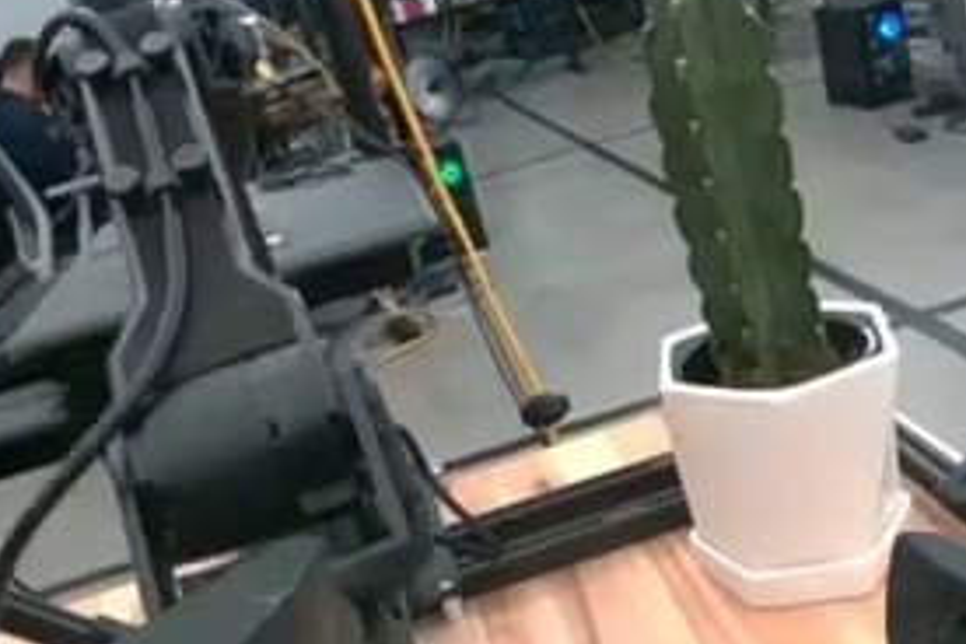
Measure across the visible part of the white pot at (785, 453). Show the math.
Actual size ~ 11.7 cm
Opposite edges: (680, 471), (892, 443)
Size in pixels = sqrt((892 - 680)**2 + (471 - 443)**2) = 214 px
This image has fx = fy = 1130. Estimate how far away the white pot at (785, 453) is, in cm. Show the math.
Depth = focal length * actual size / size in pixels = 1130 * 11.7 / 214 = 61.8 cm
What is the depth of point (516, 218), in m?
5.191
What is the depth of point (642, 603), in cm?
69.3
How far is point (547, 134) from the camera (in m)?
6.178
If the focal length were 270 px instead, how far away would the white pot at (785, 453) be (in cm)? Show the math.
Depth = focal length * actual size / size in pixels = 270 * 11.7 / 214 = 14.8 cm
